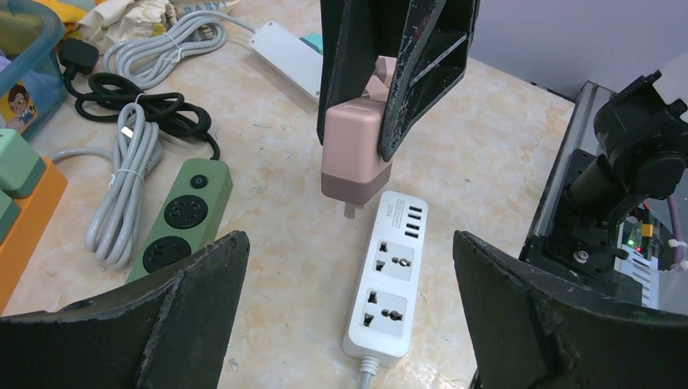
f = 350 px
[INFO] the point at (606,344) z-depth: 6 centimeters
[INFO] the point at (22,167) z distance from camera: 29 centimeters
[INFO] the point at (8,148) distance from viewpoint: 28 centimeters
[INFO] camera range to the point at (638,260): 38 centimeters
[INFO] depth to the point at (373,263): 30 centimeters
